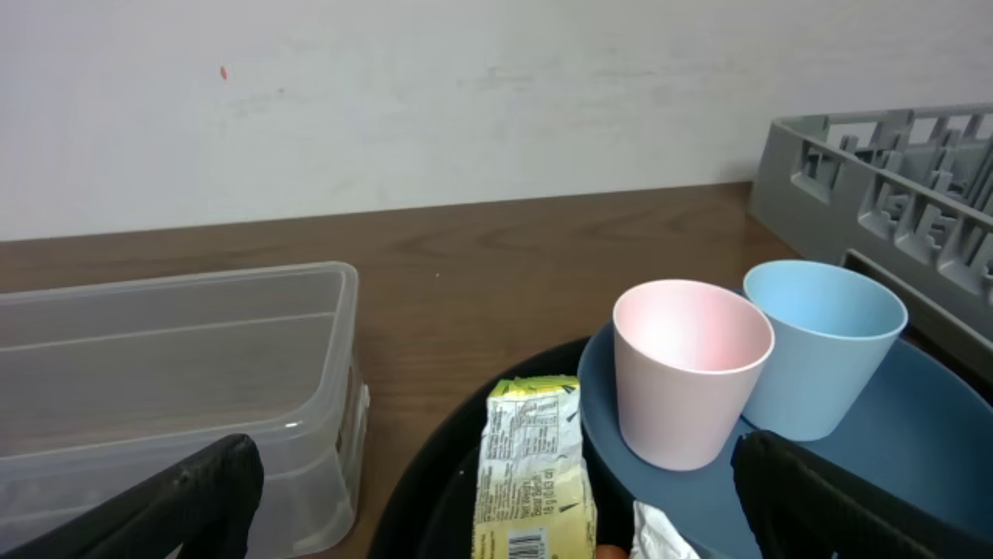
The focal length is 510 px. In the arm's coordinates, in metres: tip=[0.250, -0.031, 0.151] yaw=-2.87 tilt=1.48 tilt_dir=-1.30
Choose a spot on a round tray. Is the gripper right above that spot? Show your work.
Round tray: pixel (911, 437)
Spot straight below the gripper: below the image
Error right in the image ~ 0.219 m
Error up in the image ~ 0.122 m
Image right, in the arm's axes = (cos(yaw), sin(yaw)) = (cos(-2.87), sin(-2.87)) = (-0.963, -0.268)
Image up, in the arm's axes = (-sin(yaw), cos(yaw)) = (0.268, -0.963)
Move = error right * image right + error up * image up = 0.219 * (-0.963, -0.268) + 0.122 * (0.268, -0.963) = (-0.178, -0.176) m
New position = tip + move = (0.250, -0.031) + (-0.178, -0.176) = (0.072, -0.207) m
Distance to move = sqrt((-0.178)**2 + (-0.176)**2) = 0.250 m
Lined up (within 0.02 m)? 0.250 >= 0.02, so no
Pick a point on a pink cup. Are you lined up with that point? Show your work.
Pink cup: pixel (694, 339)
Spot straight below the gripper: below the image
Error right in the image ~ 0.109 m
Error up in the image ~ 0.163 m
Image right, in the arm's axes = (cos(yaw), sin(yaw)) = (cos(-2.87), sin(-2.87)) = (-0.963, -0.268)
Image up, in the arm's axes = (-sin(yaw), cos(yaw)) = (0.268, -0.963)
Move = error right * image right + error up * image up = 0.109 * (-0.963, -0.268) + 0.163 * (0.268, -0.963) = (-0.061, -0.186) m
New position = tip + move = (0.250, -0.031) + (-0.061, -0.186) = (0.189, -0.217) m
Distance to move = sqrt((-0.061)**2 + (-0.186)**2) = 0.196 m
Lined up (within 0.02 m)? 0.196 >= 0.02, so no
